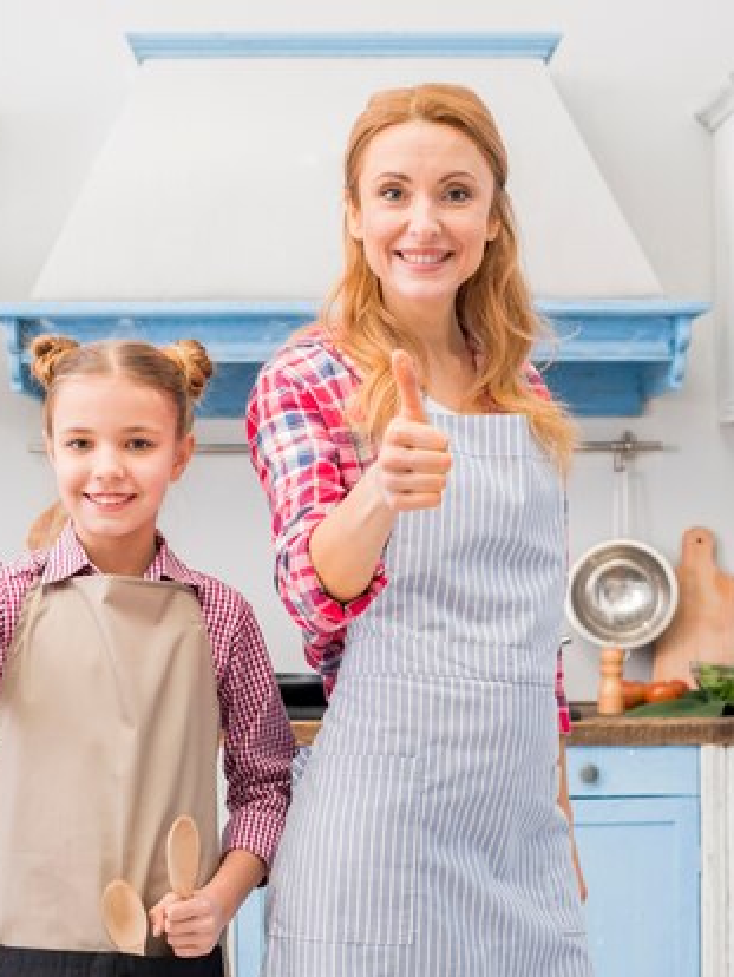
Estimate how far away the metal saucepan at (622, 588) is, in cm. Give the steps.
Edge pixels: (624, 538), (624, 651)
True size ≈ 25.8 cm
Apparent size = 651 − 538 = 113 px
Focal length ≈ 1670 px
Depth = focal length × true size ÷ apparent size = 1670 × 25.8 ÷ 113 = 381.3 cm
